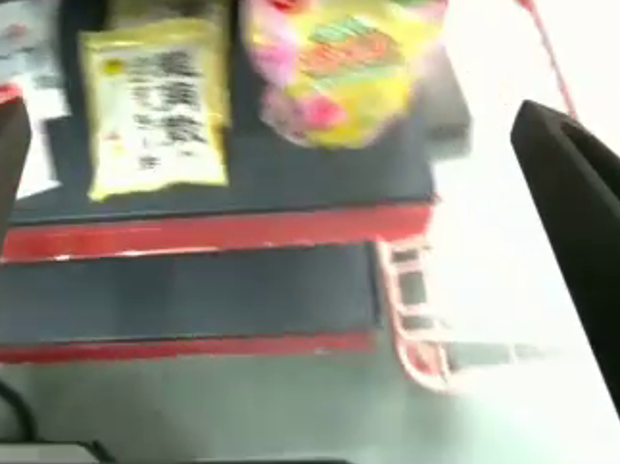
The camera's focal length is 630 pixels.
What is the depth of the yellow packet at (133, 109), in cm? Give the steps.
True size ≈ 12.8 cm
Edges: (88, 113), (213, 104)
Apparent size = sqrt((213 - 88)^2 + (113 - 104)^2) = 125 px
Depth = focal length * true size / apparent size = 630 * 12.8 / 125 = 64.5 cm
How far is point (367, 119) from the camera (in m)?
0.608
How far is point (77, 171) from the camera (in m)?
0.643
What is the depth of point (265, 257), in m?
0.993
